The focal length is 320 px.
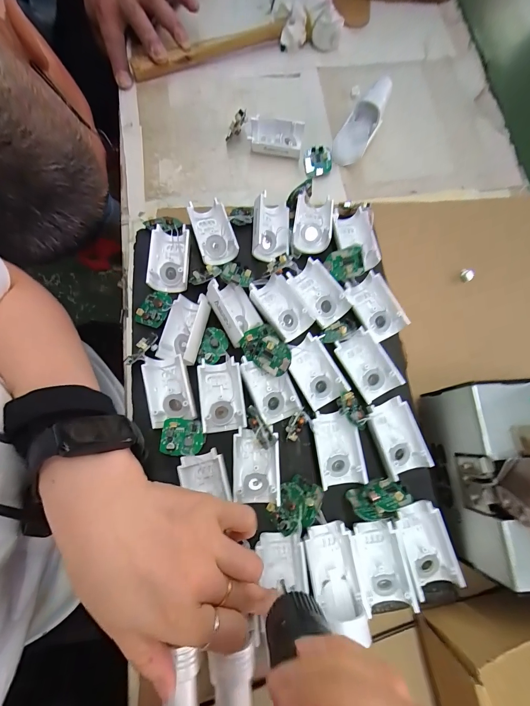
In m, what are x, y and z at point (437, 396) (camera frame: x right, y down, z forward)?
(0.138, 0.035, 0.257)

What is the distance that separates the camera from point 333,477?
0.852 ft

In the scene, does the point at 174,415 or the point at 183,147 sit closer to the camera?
the point at 174,415

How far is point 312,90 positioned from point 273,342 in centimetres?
34.8

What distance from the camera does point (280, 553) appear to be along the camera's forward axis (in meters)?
0.24

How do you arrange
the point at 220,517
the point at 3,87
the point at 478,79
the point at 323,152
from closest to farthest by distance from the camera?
the point at 220,517 → the point at 3,87 → the point at 323,152 → the point at 478,79

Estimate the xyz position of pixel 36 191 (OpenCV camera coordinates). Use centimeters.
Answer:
(-18.0, -12.7, 25.3)

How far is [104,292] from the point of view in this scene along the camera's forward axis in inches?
42.06

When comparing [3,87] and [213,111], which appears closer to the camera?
[3,87]

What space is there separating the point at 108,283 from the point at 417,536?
1100mm

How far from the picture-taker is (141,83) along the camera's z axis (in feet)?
1.25

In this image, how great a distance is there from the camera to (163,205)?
33.9 centimetres

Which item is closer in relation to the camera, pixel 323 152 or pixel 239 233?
pixel 239 233

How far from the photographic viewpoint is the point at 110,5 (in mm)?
378

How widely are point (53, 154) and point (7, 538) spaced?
0.28 m

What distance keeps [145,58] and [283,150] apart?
0.20 m

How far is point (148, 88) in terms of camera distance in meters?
0.38

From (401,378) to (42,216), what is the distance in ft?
1.05

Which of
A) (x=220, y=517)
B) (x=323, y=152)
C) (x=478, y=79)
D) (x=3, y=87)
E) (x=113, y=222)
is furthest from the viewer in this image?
(x=113, y=222)

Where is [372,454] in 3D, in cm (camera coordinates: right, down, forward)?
(9.0, 8.5, 27.0)

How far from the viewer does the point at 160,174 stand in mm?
348

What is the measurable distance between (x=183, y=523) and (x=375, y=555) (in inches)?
6.07

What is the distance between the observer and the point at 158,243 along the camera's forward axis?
29.8 centimetres
